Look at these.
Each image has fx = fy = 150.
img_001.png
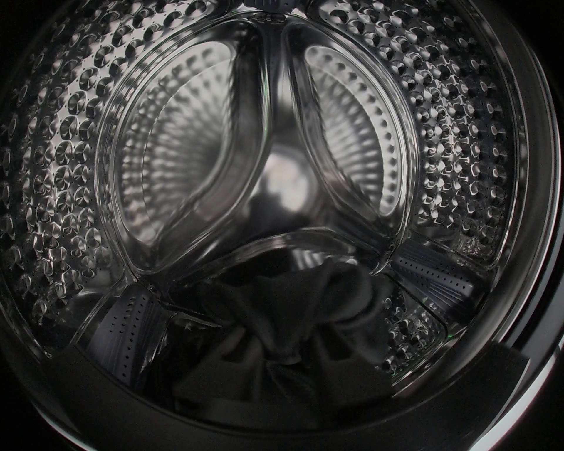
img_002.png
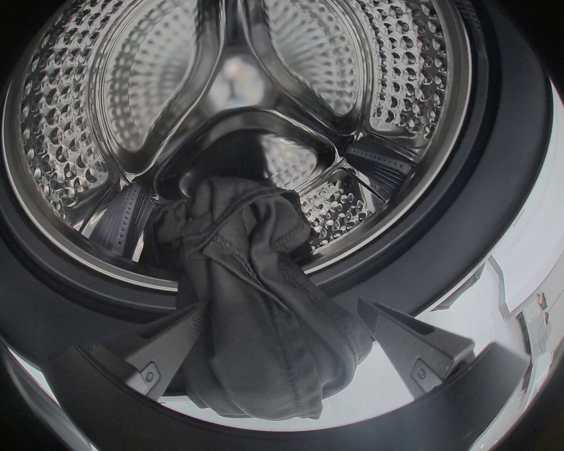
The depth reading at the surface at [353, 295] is 119 millimeters.
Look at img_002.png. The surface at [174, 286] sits 100 millimeters from the camera.
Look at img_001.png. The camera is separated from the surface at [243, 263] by 186 millimeters.
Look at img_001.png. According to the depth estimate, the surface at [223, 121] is 130 millimeters from the camera.
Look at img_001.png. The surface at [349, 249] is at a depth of 234 millimeters.
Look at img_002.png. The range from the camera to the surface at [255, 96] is 173 millimeters.
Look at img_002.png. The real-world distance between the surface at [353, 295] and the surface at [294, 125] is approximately 261 millimeters.
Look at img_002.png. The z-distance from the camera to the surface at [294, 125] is 231 millimeters.
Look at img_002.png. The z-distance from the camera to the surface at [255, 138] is 232 millimeters.
